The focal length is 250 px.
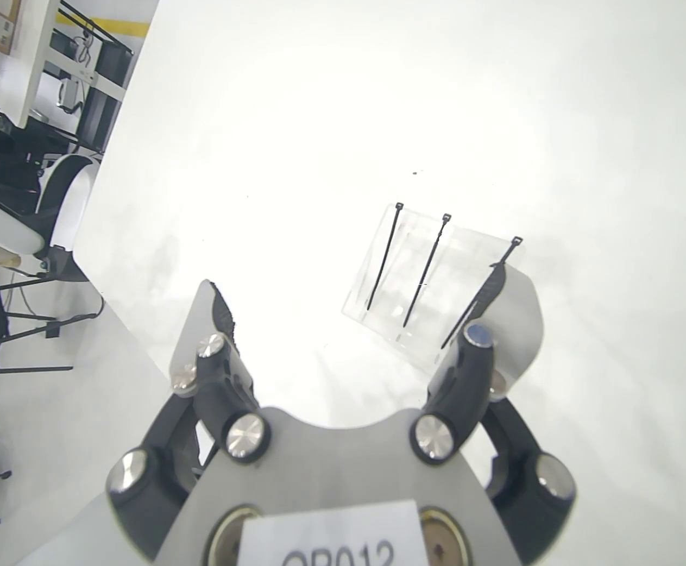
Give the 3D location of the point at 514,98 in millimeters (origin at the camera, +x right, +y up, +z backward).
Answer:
(130, 139, -163)

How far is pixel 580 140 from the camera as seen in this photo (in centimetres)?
14.5

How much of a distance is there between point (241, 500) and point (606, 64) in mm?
285

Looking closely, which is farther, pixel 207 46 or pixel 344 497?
pixel 207 46

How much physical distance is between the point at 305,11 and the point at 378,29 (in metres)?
0.104

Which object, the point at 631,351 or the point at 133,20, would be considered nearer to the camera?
the point at 631,351

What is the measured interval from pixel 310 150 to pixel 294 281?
0.143 metres

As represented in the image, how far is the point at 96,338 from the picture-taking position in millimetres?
1822

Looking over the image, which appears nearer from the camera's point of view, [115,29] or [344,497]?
[344,497]

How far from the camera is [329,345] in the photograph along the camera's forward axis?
9.47 inches

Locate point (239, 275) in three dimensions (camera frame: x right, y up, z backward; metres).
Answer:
(-0.126, 0.011, -0.307)

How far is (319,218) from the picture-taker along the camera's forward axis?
9.84 inches

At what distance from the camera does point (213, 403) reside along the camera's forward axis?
0.073m

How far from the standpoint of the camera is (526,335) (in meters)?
0.079

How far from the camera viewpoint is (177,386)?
0.269ft

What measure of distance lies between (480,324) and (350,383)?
17.0cm

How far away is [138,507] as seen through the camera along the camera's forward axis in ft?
0.217

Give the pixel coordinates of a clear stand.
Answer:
(463, 255)
